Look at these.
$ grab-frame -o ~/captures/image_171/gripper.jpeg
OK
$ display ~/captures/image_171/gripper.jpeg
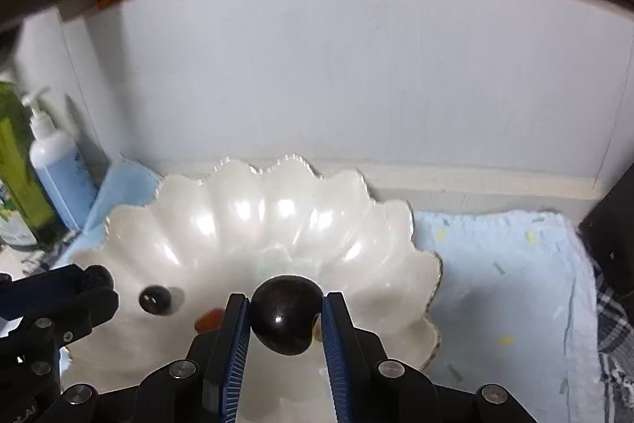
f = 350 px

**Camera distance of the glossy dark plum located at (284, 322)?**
0.116 m

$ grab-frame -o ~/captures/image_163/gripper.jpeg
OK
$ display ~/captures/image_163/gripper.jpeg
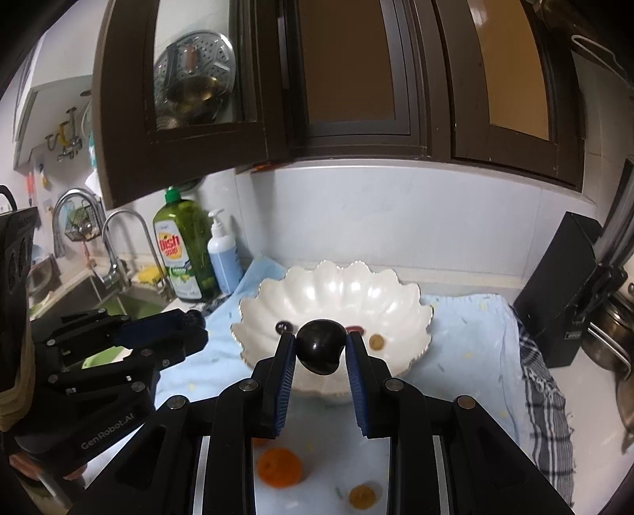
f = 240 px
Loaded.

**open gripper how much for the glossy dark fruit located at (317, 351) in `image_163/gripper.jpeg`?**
0.025 m

